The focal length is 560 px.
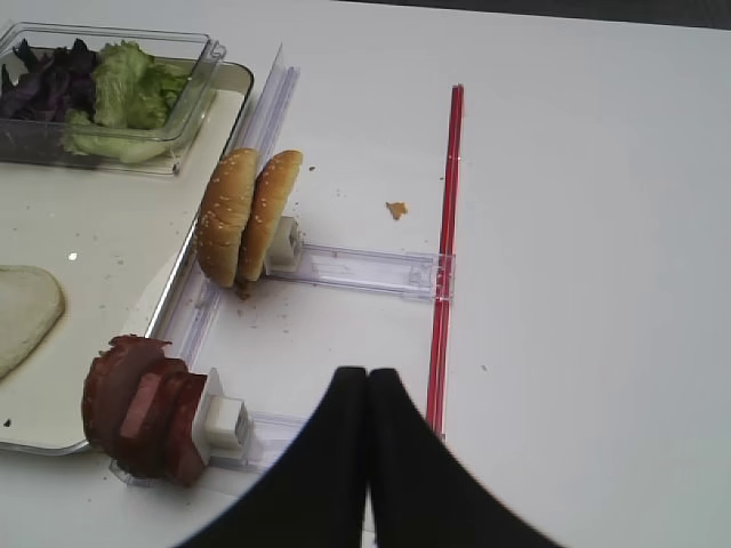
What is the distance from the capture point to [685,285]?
39.8 centimetres

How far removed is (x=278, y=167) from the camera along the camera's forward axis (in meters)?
0.35

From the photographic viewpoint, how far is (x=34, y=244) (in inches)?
16.54

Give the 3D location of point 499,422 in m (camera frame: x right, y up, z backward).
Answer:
(0.079, -0.100, -0.337)

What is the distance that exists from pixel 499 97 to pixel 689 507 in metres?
0.36

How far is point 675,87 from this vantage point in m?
0.53

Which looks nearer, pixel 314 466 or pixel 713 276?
pixel 314 466

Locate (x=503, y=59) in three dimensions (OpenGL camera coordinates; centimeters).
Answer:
(13.4, 19.6, -55.8)

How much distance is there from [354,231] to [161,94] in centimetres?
21.4

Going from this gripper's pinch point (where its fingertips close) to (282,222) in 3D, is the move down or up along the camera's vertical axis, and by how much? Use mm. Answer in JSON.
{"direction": "up", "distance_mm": 49}

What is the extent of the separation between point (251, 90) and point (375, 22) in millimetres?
174

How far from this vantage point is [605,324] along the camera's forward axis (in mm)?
379

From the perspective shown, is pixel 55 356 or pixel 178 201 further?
pixel 178 201

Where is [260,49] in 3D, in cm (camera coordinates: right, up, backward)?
(-11.0, 21.2, -57.2)

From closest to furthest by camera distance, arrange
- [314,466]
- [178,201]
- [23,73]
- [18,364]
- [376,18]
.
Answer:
[314,466], [18,364], [178,201], [23,73], [376,18]

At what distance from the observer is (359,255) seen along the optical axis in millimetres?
415

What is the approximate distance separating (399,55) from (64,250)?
0.36 m

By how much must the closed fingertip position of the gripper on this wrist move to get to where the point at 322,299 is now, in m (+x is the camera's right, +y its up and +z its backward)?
(-0.032, -0.005, -0.270)

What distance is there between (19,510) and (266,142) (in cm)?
31.9

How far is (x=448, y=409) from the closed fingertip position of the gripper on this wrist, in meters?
0.23

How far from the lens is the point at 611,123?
50.2 cm

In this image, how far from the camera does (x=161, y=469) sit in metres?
0.28

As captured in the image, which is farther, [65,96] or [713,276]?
[65,96]

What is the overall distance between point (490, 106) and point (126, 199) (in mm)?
327

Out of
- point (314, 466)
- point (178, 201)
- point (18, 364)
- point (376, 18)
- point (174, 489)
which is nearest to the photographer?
point (314, 466)

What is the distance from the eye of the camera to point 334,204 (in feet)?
1.46

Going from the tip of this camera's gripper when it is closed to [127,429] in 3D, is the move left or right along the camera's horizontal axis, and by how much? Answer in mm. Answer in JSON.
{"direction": "left", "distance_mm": 116}
